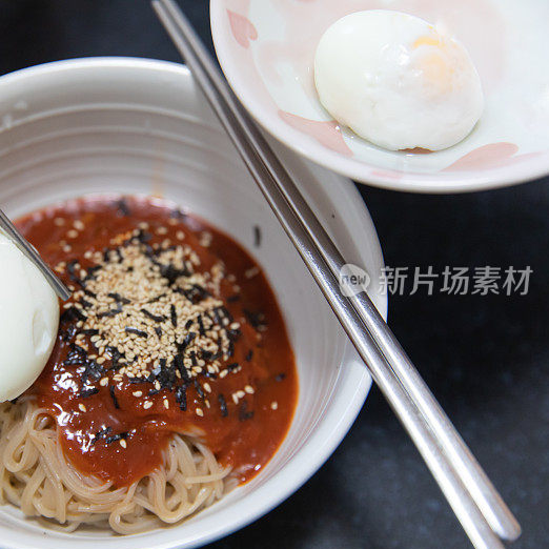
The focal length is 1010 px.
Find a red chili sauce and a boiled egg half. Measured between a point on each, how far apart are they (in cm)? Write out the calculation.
Red chili sauce: at (151, 325), depth: about 35.3 cm
Boiled egg half: at (397, 81), depth: about 32.1 cm
Difference in the image plane: about 11.1 cm
Depth difference = 35.3 - 32.1 = 3.2 cm
Total distance = sqrt(difference in the image plane^2 + depth difference^2) = sqrt(11.1^2 + 3.2^2) = 11.6 cm
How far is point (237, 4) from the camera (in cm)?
34.3
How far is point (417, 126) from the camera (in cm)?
32.0
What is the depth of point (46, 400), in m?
0.343
